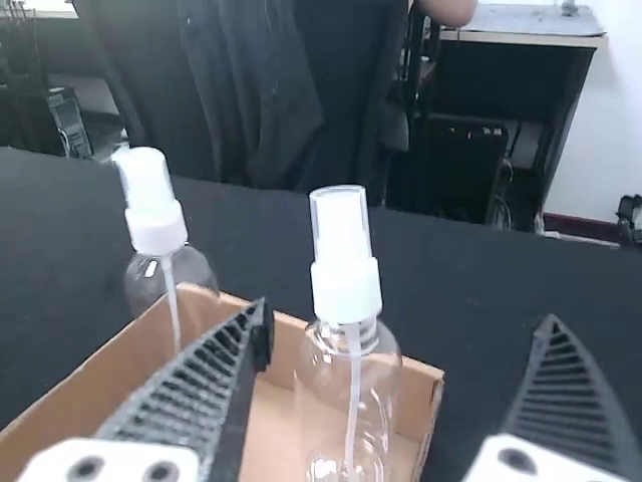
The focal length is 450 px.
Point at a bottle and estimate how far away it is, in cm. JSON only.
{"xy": [348, 364], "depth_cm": 16.7}
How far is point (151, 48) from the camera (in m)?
0.663
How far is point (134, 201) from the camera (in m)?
0.190
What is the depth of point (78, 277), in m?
0.384
